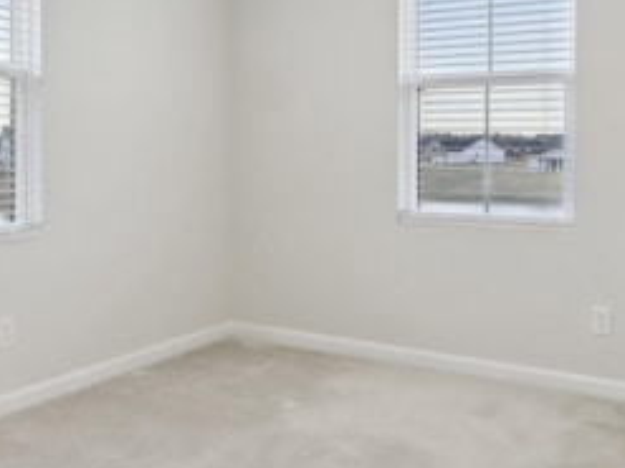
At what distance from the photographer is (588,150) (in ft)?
12.1

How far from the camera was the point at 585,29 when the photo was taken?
3627mm

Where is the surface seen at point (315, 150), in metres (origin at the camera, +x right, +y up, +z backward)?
(0.01, 0.48, -4.50)

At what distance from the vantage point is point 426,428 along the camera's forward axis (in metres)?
3.38

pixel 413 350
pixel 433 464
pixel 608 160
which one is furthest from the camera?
pixel 413 350

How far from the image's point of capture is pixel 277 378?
4083mm

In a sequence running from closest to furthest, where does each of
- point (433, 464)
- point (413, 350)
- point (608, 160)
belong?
point (433, 464), point (608, 160), point (413, 350)

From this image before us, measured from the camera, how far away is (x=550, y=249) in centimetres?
384

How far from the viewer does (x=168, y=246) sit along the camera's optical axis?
4.39 metres

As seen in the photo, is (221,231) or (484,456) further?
(221,231)

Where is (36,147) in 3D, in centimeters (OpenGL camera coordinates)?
(-125, 40, -359)

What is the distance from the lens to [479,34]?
13.0ft

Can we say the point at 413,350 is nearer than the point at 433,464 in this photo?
No

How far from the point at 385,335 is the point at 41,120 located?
211 centimetres

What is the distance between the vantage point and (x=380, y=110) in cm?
426

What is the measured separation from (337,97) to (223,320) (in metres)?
1.52

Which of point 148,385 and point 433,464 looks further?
point 148,385

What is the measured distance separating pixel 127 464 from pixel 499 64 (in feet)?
8.22

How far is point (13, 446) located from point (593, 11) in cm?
312

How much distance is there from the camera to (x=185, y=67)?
4.40 meters

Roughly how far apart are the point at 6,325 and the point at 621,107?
115 inches

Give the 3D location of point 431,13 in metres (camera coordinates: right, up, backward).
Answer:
(0.62, 1.16, -4.08)

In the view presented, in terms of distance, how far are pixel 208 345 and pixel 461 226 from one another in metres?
1.65
